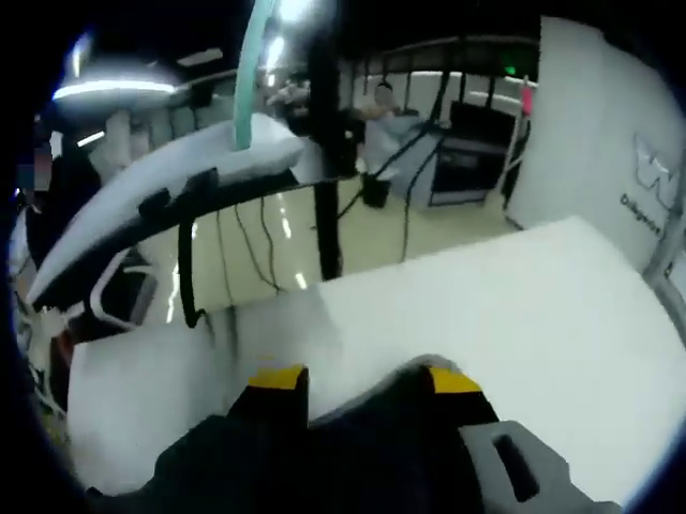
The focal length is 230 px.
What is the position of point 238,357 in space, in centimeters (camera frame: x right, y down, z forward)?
(-8.9, 6.8, 14.4)

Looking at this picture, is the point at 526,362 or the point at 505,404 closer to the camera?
the point at 505,404

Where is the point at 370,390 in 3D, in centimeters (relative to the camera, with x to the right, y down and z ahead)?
(0.8, 7.8, 12.8)

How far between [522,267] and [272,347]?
0.299 metres

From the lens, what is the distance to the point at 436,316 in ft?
0.599

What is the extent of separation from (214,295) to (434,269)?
223 millimetres

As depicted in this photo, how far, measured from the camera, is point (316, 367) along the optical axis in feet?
0.475

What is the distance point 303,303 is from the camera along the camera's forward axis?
0.189 meters

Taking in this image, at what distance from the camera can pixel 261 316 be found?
175 millimetres

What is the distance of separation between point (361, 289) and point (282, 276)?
0.077 metres

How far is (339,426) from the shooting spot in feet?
0.318

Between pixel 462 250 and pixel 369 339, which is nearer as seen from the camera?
pixel 369 339

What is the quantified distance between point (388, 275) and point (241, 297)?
14.1 cm

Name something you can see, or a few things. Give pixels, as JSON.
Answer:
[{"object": "black post", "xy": [325, 139]}]

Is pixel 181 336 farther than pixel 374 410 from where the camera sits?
Yes

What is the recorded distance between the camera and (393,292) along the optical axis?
0.202 meters

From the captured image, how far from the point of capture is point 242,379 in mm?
131

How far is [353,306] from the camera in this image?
0.188m
